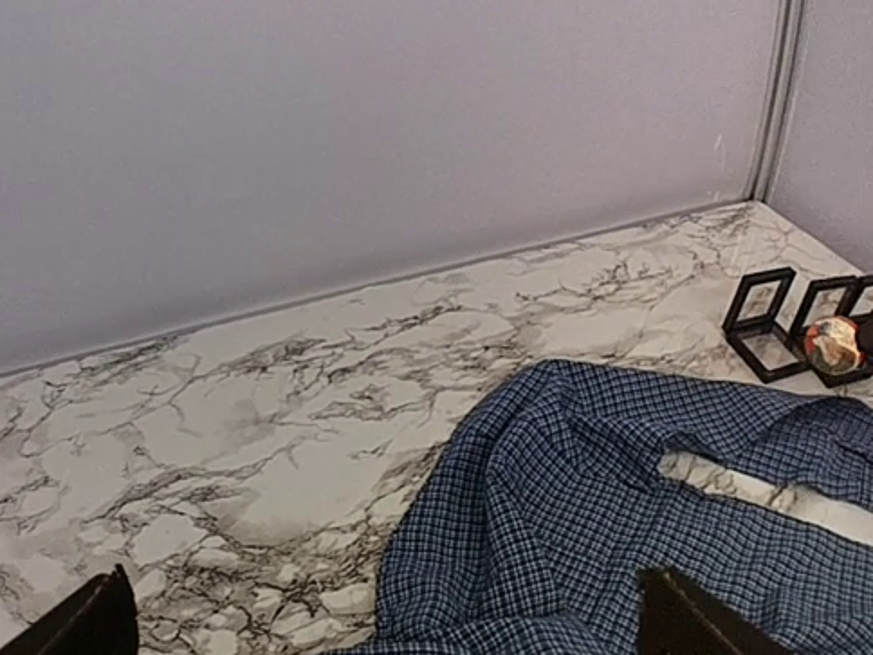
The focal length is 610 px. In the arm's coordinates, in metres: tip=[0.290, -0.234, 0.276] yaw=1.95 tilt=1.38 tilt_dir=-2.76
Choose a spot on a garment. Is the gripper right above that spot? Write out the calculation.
Garment: at (505, 599)
Spot straight below the gripper: below the picture
Offset right in the picture ≈ 0.065 m
Offset up in the picture ≈ 0.118 m
Picture right, in the arm's axes = (cos(yaw), sin(yaw)) = (cos(1.95), sin(1.95)) = (-0.370, 0.929)
Picture up, in the arm's axes = (-sin(yaw), cos(yaw)) = (-0.929, -0.370)
Move = offset right × picture right + offset up × picture up = 0.065 × (-0.370, 0.929) + 0.118 × (-0.929, -0.370) = (-0.134, 0.017) m
New position = tip + move = (0.290, -0.234) + (-0.134, 0.017) = (0.156, -0.217) m
Length of the move = √((-0.134)² + 0.017²) = 0.135 m
Lined up (within 0.02 m)? 0.135 ≥ 0.02, so no
